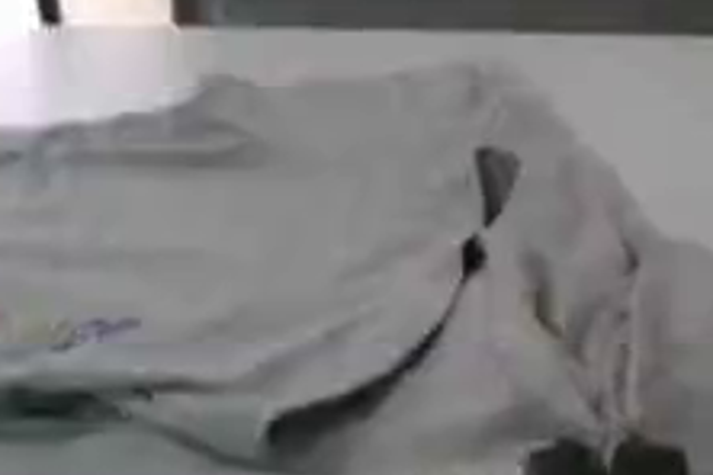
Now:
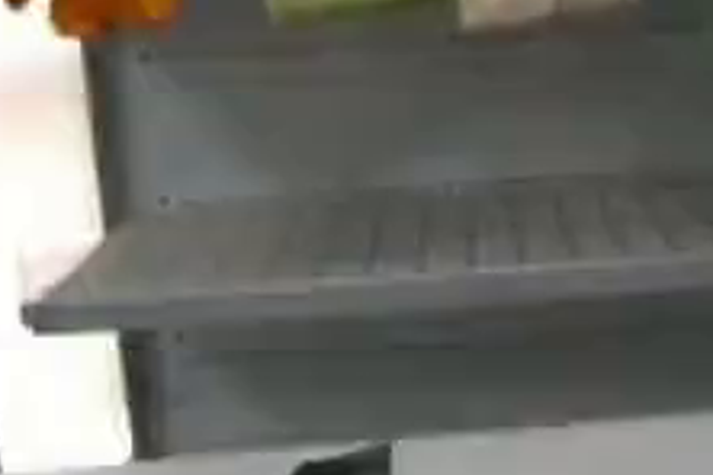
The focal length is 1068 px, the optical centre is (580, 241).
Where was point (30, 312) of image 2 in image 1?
out of view
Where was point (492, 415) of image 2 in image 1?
hidden
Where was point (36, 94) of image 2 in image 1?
out of view
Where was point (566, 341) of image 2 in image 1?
hidden
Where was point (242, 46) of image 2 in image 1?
out of view
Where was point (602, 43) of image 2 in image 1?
out of view
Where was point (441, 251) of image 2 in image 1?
out of view
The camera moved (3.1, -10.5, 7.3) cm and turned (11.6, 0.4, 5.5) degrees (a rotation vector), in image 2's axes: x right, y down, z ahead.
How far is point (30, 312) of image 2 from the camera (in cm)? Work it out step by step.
In image 1: out of view, so can't triangulate
Depth by eye ≈ 113.8 cm
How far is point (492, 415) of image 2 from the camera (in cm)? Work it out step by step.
In image 1: hidden, so can't triangulate
Depth by eye ≈ 158.6 cm
